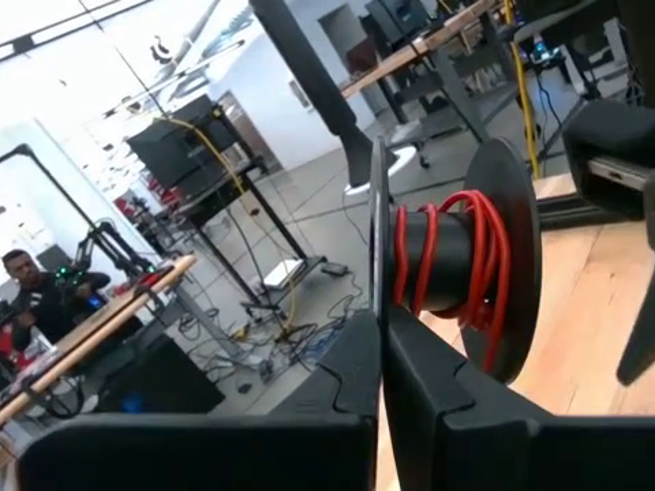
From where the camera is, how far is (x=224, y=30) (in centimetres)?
498.9

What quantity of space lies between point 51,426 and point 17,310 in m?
0.859

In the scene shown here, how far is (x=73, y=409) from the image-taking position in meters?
2.277

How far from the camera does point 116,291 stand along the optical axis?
276.2 centimetres

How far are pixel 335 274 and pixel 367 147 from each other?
1263 millimetres

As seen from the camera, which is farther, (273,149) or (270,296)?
(273,149)

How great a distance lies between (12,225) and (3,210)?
11.0 centimetres

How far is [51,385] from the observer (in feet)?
6.997

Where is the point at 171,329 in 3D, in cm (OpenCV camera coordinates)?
(-95.2, 51.3, 272.6)

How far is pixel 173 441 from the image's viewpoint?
0.035 m

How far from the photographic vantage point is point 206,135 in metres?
2.606

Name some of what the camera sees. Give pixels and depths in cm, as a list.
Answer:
- black round spool (450, 259): 13.4 cm

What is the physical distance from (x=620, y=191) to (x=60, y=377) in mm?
2530

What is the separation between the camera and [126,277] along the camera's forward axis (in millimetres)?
2912

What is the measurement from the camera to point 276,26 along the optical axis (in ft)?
6.072

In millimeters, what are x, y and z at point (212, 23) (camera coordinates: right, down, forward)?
(-1275, -2458, 4947)

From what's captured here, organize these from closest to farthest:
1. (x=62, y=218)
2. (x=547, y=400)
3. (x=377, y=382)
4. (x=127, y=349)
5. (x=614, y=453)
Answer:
(x=614, y=453) → (x=377, y=382) → (x=547, y=400) → (x=127, y=349) → (x=62, y=218)

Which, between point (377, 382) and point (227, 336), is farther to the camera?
point (227, 336)
